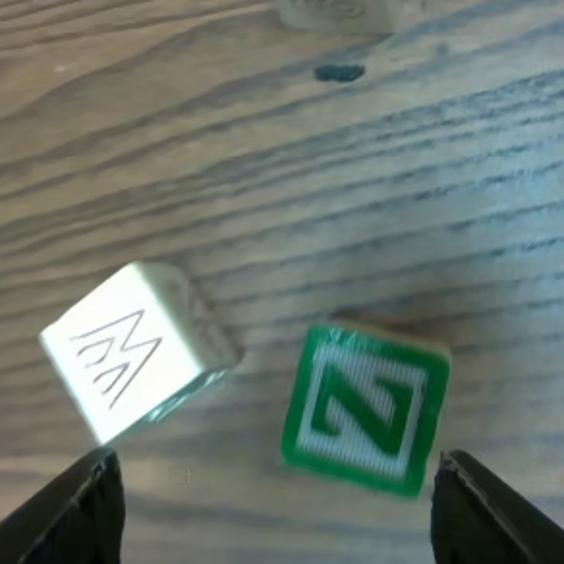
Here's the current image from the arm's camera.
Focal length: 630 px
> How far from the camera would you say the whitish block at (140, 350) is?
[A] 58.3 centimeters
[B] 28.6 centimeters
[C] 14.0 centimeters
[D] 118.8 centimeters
C
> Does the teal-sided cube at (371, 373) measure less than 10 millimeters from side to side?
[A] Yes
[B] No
B
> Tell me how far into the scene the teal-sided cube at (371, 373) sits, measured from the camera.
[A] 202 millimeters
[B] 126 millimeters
B
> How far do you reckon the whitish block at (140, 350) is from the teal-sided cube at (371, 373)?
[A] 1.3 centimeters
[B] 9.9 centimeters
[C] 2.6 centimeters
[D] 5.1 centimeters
D
